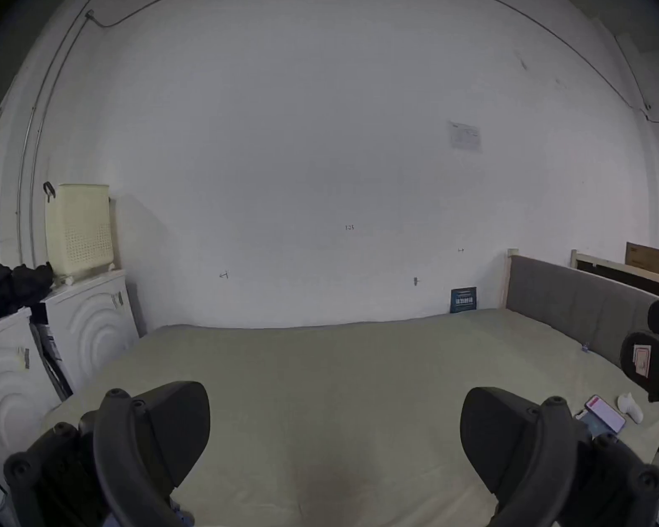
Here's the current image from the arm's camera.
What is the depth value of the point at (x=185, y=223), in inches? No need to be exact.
42
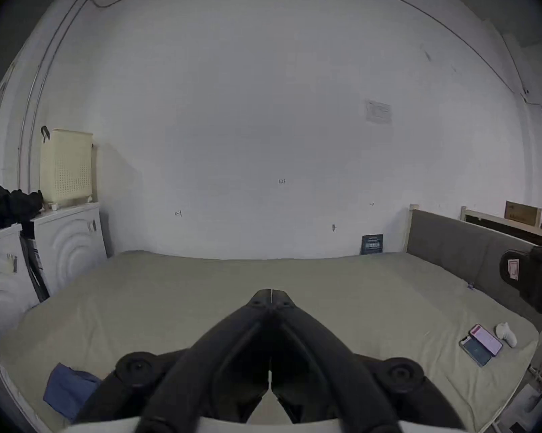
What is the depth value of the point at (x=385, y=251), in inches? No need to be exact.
48
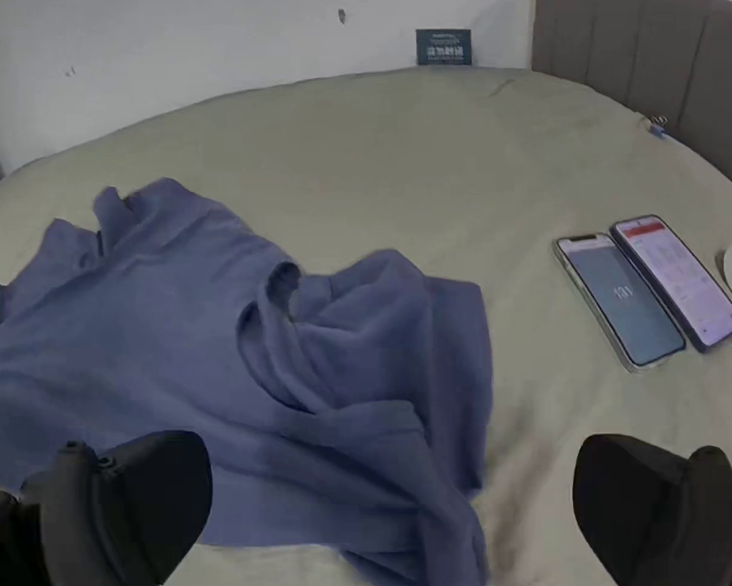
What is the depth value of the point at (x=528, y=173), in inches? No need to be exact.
14
